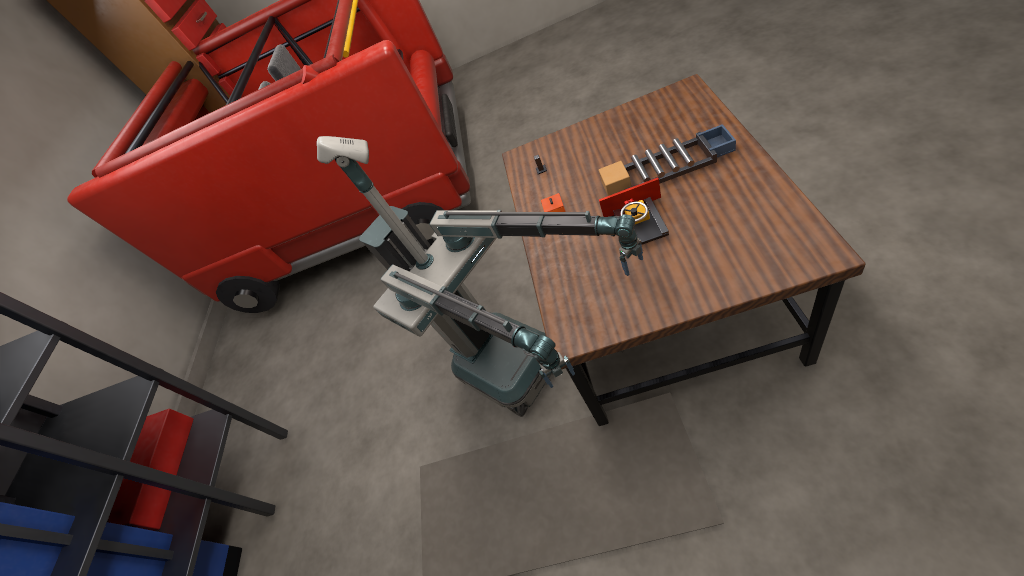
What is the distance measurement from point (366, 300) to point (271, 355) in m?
0.898

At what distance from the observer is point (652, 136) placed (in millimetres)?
2442

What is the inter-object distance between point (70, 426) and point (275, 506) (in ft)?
3.843

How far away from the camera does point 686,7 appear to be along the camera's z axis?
4.648m

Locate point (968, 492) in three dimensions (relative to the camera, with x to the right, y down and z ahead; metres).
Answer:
(1.833, 0.821, 1.857)

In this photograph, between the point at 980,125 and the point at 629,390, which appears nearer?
the point at 629,390

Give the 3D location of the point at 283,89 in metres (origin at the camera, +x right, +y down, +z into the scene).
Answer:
(-1.343, -1.167, 2.719)

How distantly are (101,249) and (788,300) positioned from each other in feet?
15.181

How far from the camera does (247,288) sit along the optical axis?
12.146 ft

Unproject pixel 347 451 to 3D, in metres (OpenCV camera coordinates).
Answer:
(-1.061, 1.054, 2.983)

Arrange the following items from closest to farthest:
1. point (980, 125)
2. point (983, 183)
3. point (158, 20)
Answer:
point (983, 183) < point (980, 125) < point (158, 20)

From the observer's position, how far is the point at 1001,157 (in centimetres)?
261.6

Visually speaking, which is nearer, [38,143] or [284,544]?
[284,544]

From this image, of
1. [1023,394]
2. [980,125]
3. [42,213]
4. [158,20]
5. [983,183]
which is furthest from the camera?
[158,20]

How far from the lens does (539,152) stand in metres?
2.697

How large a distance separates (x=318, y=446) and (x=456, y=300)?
2049mm

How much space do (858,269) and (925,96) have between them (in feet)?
7.585

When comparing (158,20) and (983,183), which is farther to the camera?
(158,20)

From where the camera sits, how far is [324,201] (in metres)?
3.249

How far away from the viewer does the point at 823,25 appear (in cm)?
378.2

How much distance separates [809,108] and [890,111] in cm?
46.7

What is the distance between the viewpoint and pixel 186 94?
391.5 cm

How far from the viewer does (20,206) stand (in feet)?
10.059
